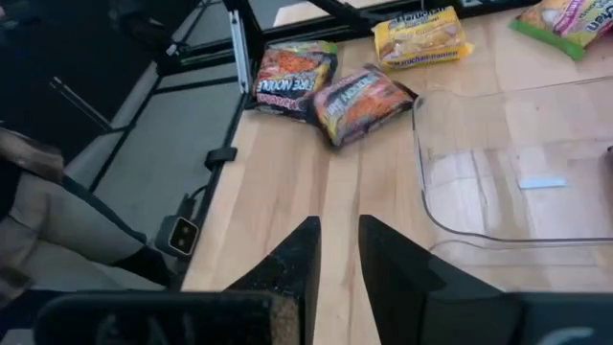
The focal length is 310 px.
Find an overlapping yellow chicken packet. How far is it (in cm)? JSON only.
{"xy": [420, 38], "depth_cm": 49.6}
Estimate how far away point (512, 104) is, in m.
0.412
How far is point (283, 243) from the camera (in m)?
0.081
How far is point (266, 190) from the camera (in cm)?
46.4
